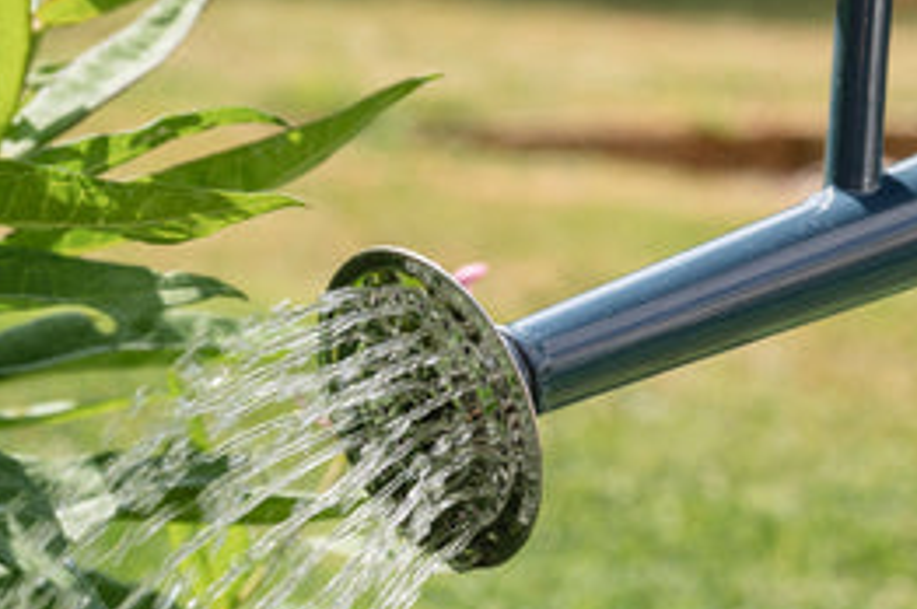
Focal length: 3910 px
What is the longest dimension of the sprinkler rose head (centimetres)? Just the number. 7.6
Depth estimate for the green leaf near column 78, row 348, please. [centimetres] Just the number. 98.2
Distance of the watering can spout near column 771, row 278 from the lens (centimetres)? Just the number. 90.4
